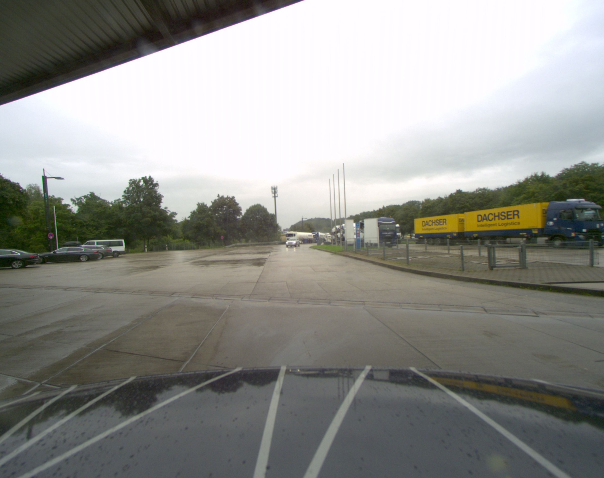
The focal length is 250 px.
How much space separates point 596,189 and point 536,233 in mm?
24266

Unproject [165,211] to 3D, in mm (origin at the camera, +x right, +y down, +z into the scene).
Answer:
(-25586, -5161, 45042)

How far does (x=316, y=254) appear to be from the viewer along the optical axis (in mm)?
23277

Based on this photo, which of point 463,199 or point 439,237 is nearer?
point 439,237

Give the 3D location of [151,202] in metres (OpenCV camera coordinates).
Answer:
(-25.45, -6.15, 40.34)

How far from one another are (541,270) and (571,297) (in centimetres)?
373

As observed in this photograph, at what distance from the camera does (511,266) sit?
10.9m

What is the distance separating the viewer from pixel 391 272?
38.0ft

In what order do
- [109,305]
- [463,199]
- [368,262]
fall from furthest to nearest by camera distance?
[463,199], [368,262], [109,305]

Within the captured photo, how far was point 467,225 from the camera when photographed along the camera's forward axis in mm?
30717

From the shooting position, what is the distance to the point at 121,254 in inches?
1077

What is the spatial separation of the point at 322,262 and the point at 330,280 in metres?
6.98

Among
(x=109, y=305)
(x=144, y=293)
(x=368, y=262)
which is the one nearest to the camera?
(x=109, y=305)

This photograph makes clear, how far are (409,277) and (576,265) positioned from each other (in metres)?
5.97

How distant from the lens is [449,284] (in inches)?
337

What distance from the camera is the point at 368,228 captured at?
81.8 ft

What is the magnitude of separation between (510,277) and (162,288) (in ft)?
37.8

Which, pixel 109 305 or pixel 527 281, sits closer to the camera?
pixel 109 305

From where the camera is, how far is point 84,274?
13089mm

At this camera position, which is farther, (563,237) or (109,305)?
(563,237)

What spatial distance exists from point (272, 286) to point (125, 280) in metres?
6.88

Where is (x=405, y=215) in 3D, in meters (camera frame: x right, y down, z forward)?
(28.42, -6.54, 72.58)

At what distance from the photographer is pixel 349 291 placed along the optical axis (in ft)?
25.0
